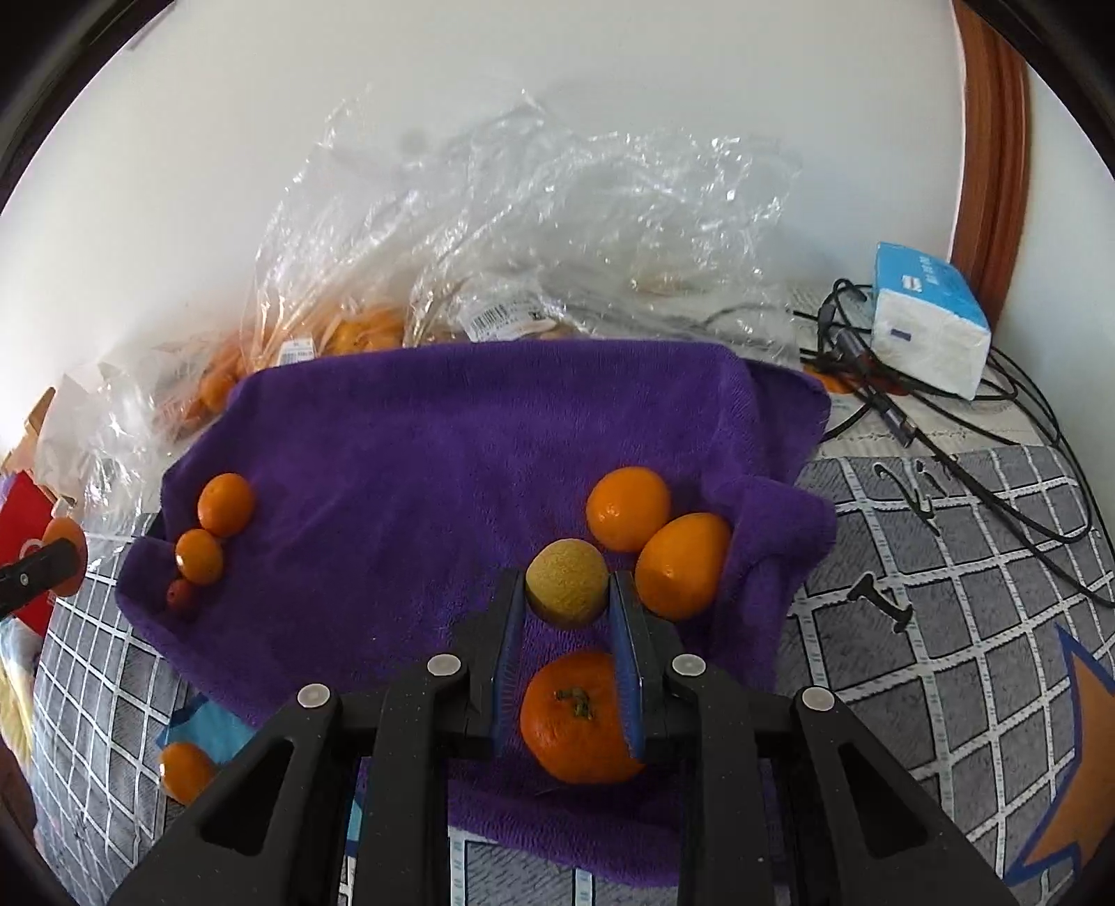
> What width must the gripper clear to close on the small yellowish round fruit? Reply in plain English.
The real-world width of the small yellowish round fruit is close to 0.8 inches.
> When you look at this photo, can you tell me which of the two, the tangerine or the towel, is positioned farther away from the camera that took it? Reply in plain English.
Of the tangerine and the towel, the one with the larger depth is the towel.
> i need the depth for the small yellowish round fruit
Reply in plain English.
In this image, the depth of the small yellowish round fruit is roughly 4.1 inches.
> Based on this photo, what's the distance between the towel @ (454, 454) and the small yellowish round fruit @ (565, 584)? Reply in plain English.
The actual distance between the towel and the small yellowish round fruit is close to 5.1 inches.
